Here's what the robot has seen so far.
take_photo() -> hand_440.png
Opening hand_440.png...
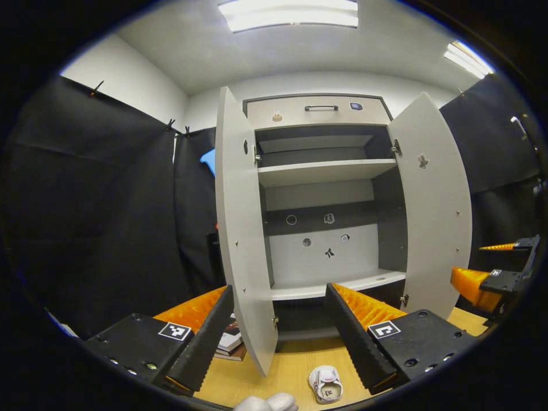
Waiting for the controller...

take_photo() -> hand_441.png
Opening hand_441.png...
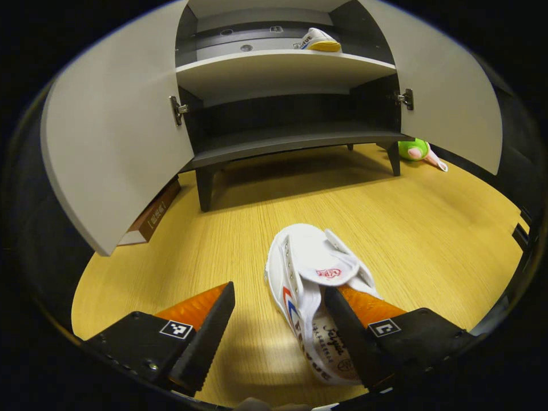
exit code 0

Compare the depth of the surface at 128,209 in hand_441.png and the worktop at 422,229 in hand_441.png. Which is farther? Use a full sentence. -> Of the pair the surface at 128,209 in hand_441.png and the worktop at 422,229 in hand_441.png, the one farther out is the worktop at 422,229 in hand_441.png.
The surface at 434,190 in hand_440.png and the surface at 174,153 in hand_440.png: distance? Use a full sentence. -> The surface at 434,190 in hand_440.png and the surface at 174,153 in hand_440.png sit about 131.0 centimetres from each other.
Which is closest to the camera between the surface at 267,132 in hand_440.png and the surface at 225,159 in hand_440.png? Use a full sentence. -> Of the surface at 267,132 in hand_440.png and the surface at 225,159 in hand_440.png, the lower depth value goes to the surface at 225,159 in hand_440.png.
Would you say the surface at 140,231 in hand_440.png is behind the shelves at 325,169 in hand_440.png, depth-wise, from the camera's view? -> Yes
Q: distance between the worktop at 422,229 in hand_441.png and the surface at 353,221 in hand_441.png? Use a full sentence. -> The Euclidean distance from the worktop at 422,229 in hand_441.png to the surface at 353,221 in hand_441.png measures 12.5 centimetres.
